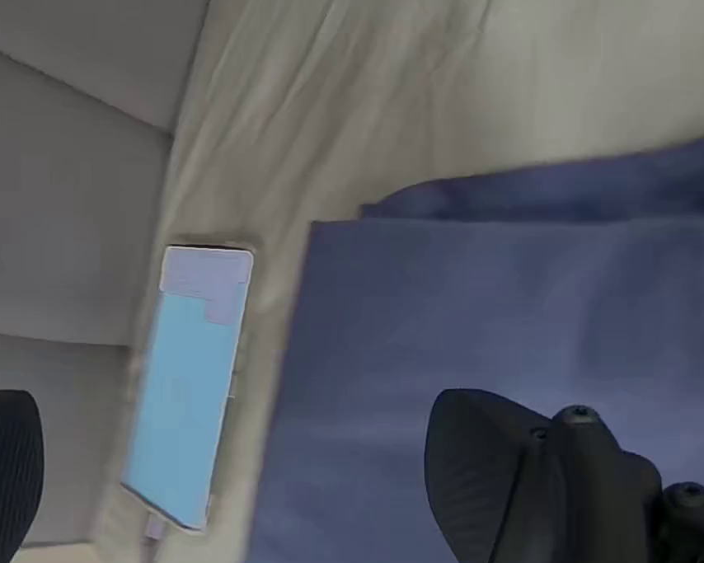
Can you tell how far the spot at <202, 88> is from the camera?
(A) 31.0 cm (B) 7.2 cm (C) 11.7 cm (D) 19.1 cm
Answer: A
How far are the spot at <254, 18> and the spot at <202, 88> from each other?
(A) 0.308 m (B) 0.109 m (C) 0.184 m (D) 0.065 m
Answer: D
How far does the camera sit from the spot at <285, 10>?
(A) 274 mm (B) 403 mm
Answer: A
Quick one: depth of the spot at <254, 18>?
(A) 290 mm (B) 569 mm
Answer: A
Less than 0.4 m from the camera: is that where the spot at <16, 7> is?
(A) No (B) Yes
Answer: B
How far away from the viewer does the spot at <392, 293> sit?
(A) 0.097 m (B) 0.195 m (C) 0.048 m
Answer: B
